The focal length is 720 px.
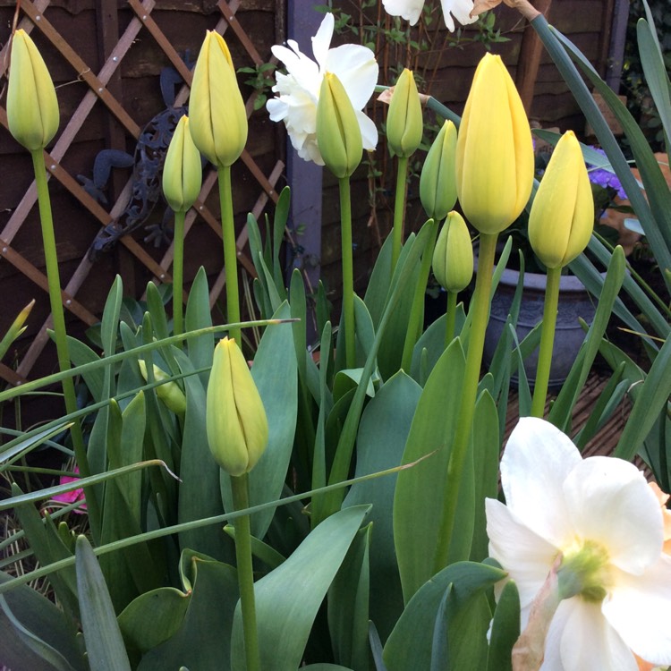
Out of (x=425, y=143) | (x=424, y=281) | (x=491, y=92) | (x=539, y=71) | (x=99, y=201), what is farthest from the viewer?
(x=539, y=71)

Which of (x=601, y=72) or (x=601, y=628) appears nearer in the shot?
(x=601, y=628)

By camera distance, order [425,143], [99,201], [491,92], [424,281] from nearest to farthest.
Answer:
[491,92] → [424,281] → [99,201] → [425,143]

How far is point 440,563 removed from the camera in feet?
1.31

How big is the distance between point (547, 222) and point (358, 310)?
396 millimetres

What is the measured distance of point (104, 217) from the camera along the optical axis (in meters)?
1.48

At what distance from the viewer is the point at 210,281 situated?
6.11ft

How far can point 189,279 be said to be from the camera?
5.81 feet

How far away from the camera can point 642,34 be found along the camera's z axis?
715 mm

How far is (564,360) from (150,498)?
5.88ft

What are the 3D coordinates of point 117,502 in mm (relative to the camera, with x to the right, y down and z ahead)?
(-152, 117, 502)

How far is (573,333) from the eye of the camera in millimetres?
2131

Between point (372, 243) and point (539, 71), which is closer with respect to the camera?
point (372, 243)

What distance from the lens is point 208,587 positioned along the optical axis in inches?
17.3

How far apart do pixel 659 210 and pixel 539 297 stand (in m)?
1.46

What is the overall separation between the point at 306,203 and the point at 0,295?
2.90 ft

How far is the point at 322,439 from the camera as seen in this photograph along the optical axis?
549 mm

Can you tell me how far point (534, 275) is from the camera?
82.9 inches

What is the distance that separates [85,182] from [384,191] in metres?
1.01

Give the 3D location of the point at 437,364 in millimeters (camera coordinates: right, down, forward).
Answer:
(59, 17, 416)

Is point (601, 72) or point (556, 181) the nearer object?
point (556, 181)

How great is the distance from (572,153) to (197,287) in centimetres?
45

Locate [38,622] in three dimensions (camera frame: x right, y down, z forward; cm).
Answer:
(-20, 19, 48)
